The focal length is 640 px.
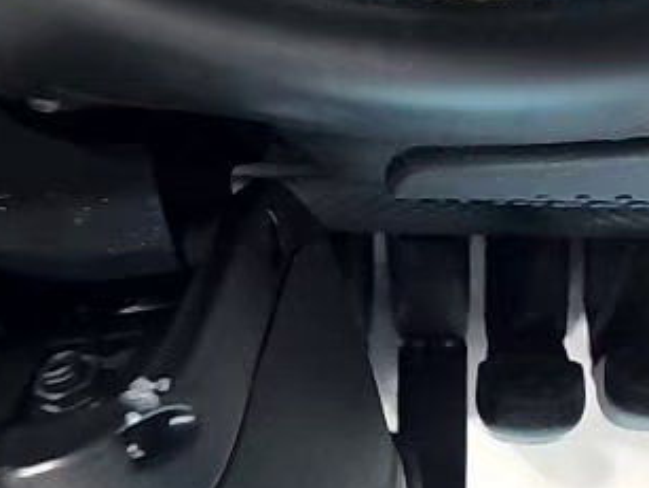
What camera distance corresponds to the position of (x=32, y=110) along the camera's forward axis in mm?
61

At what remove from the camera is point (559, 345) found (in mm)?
118

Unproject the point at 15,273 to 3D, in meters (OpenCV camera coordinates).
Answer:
(-0.026, 0.003, 0.059)

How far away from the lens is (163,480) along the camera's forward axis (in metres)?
0.047

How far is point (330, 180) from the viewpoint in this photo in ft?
0.246

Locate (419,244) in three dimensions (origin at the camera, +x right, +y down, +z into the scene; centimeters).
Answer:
(1.8, 0.0, 12.0)

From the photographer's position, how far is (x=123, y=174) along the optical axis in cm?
5.4

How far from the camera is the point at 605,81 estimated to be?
0.048 m

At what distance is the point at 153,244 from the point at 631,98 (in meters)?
0.040

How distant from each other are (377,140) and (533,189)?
0.019 meters

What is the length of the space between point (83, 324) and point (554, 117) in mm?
43

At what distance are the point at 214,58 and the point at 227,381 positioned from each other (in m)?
0.024

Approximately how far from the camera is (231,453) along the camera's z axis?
5.0 cm

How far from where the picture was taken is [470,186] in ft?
0.228

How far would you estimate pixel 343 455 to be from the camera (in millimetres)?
63

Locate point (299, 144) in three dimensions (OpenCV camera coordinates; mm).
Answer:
(-2, -10, 67)

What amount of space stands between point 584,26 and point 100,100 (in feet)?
0.127
